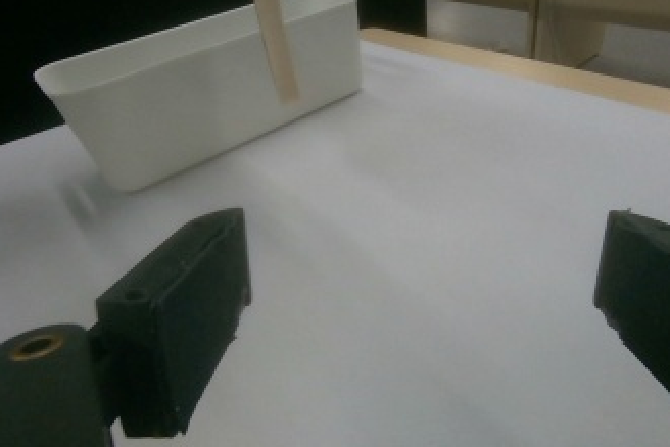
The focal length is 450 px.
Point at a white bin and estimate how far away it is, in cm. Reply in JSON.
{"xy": [195, 90], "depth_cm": 36.0}
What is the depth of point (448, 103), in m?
0.437
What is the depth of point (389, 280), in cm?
26.4
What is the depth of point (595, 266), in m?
0.254
